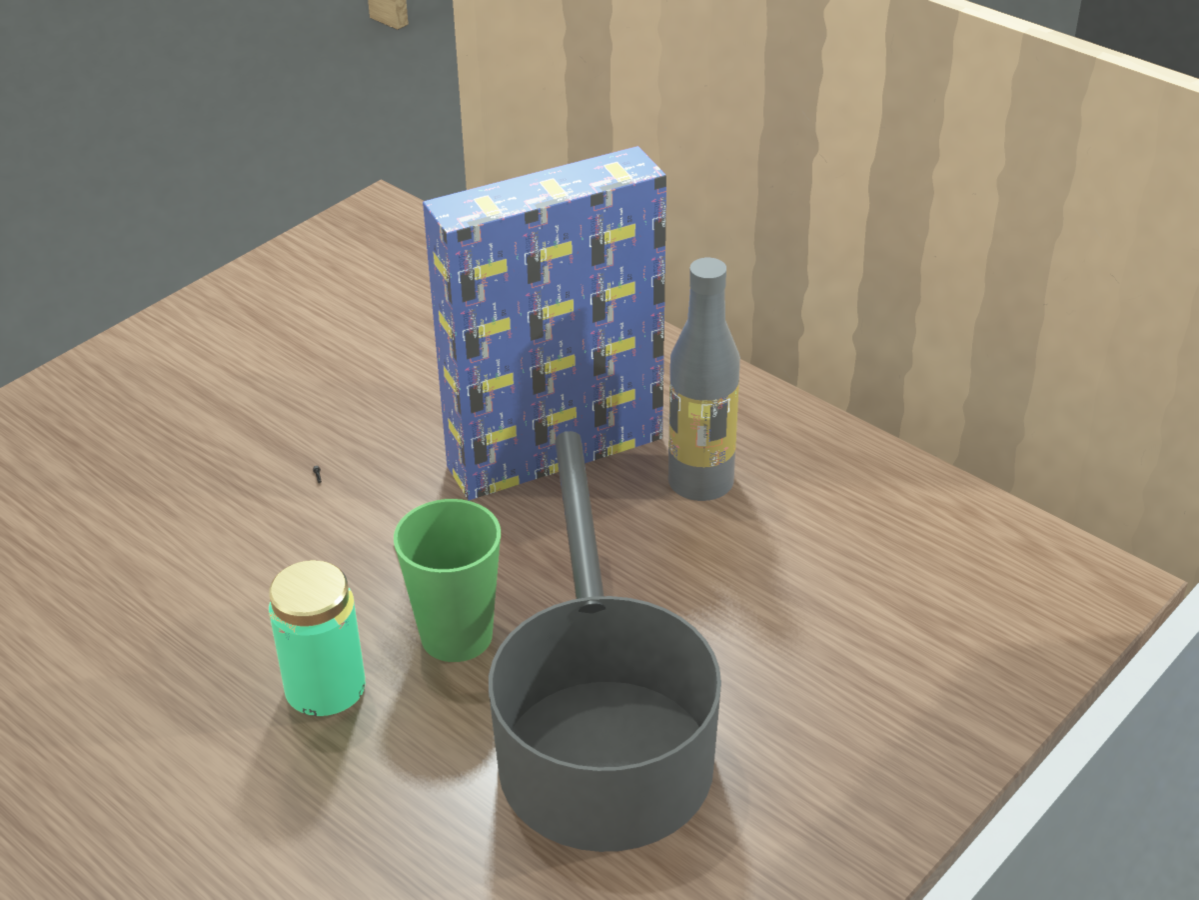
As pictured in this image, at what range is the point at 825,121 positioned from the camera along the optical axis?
65.68 inches

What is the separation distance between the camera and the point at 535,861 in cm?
125.2

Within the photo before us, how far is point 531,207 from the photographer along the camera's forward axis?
139.3 cm

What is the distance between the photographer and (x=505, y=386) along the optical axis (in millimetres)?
1489

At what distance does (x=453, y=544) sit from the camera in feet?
4.61

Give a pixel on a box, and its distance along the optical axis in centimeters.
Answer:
(549,316), 146.4 centimeters

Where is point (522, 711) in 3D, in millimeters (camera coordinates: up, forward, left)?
(-204, 1350, 61)

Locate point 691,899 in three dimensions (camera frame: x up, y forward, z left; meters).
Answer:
(-0.319, 1.225, -0.066)

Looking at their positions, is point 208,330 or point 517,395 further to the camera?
point 208,330

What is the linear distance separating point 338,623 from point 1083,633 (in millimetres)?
606

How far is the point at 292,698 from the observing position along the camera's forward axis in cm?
135.1

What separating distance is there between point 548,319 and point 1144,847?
632 mm

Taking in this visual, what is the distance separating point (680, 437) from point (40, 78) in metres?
2.43

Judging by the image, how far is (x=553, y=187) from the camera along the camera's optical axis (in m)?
1.42

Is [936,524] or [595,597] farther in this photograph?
[936,524]

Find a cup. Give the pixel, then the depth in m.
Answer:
(451,594), 1.338 m

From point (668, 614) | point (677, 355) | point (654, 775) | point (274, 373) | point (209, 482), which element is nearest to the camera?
point (654, 775)

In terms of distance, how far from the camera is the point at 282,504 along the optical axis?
1550 mm

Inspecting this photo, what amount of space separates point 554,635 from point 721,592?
0.19m
